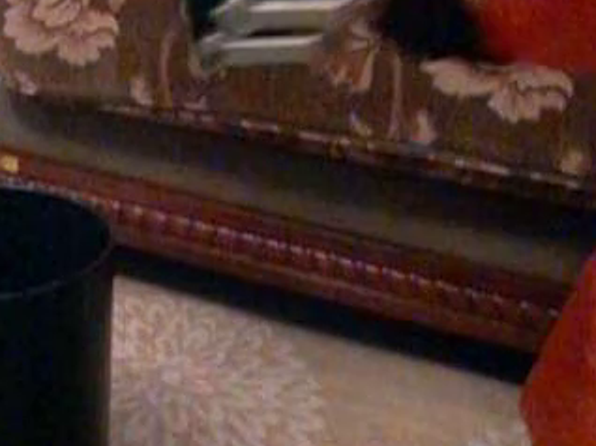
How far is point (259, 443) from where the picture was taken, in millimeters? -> 785 mm
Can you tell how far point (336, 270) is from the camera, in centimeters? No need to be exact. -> 96 cm
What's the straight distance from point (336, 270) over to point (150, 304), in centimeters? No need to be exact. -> 33 cm
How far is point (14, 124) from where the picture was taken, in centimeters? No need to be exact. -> 100 cm
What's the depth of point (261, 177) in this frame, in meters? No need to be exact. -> 0.96 m
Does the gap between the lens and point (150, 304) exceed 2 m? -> no
